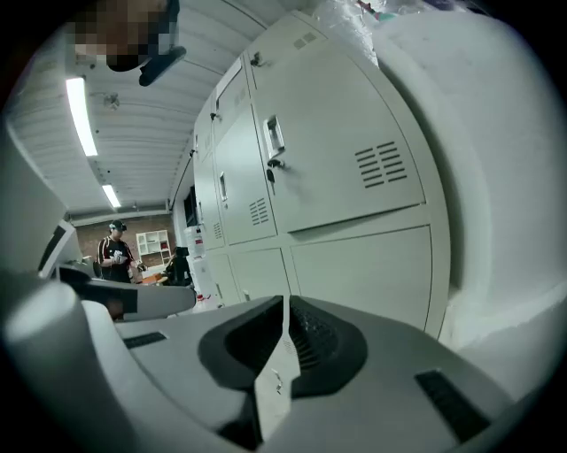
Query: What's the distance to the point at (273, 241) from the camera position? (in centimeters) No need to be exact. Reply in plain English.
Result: The estimated depth of the point at (273, 241) from the camera is 33 cm.
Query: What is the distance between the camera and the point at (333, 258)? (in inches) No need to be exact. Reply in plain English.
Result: Relative to the camera, the point at (333, 258) sits at a depth of 9 in.
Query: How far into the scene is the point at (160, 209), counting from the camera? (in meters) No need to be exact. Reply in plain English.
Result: Relative to the camera, the point at (160, 209) sits at a depth of 3.17 m.
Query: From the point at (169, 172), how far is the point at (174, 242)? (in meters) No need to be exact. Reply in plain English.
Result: In the real scene, the point at (169, 172) and the point at (174, 242) are separated by 2.08 m, point to point.
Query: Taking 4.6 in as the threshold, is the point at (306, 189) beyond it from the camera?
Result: Yes.
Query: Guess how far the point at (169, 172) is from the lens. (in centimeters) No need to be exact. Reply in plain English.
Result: The camera sees the point at (169, 172) at a depth of 228 cm.
